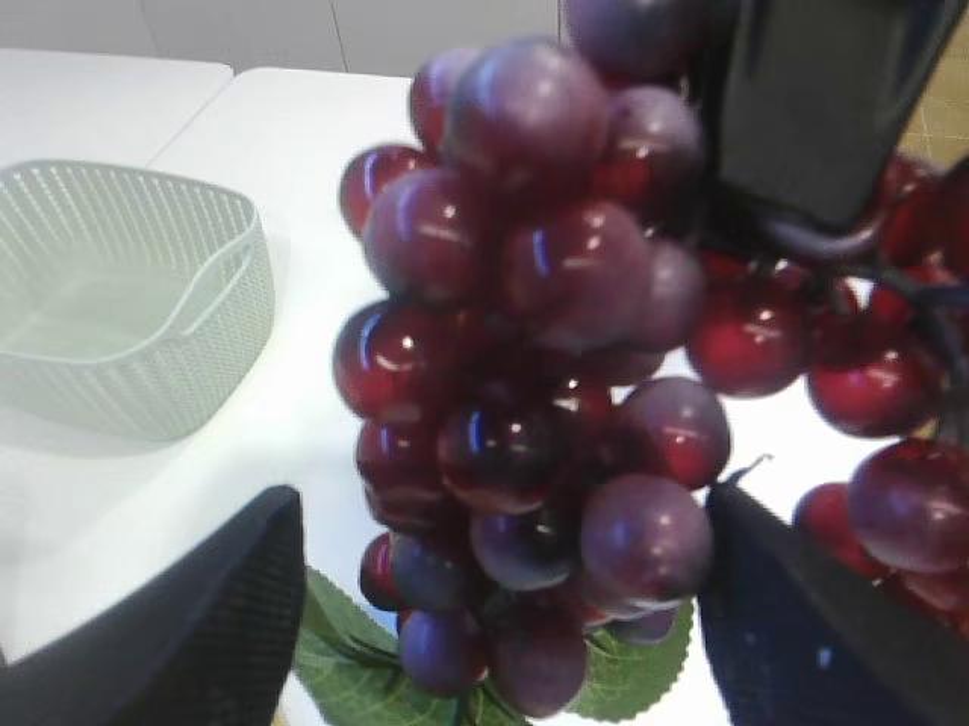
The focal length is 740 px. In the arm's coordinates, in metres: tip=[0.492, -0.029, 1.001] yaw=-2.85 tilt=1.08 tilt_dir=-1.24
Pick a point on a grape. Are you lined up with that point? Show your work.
Grape: pixel (442, 643)
Spot straight below the gripper: (499, 534)
Gap right in the picture ≈ -0.010 m
Gap up in the picture ≈ -0.013 m
Picture right, in the arm's axes = (cos(yaw), sin(yaw)) = (cos(-2.85), sin(-2.85)) = (-0.958, -0.287)
Picture up, in the arm's axes = (-sin(yaw), cos(yaw)) = (0.287, -0.958)
Move = gap right · picture right + gap up · picture up = -0.010 · (-0.958, -0.287) + (-0.013) · (0.287, -0.958) = (0.006, 0.015) m
Target = tip + move = (0.492, -0.029) + (0.006, 0.015) = (0.498, -0.014) m
Distance to move = √(0.006² + 0.015²) = 0.016 m
Lined up (within 0.02 m)? 0.016 < 0.02, so yes
